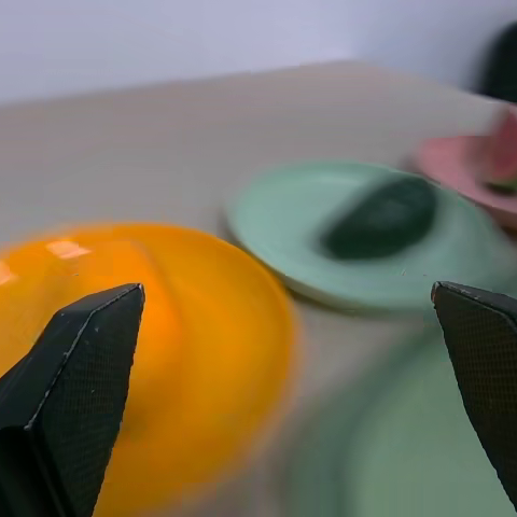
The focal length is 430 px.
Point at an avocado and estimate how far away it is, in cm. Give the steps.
Position in the image: (386, 220)
Opposite edges: (320, 242), (436, 203)
Size in pixels = √((436 - 320)² + (242 - 203)²) = 122 px
True size ≈ 8.2 cm
Distance = focal length × true size / size in pixels = 430 × 8.2 / 122 = 28.9 cm
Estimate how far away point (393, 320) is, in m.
0.248
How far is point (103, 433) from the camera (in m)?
0.076
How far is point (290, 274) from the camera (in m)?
0.272
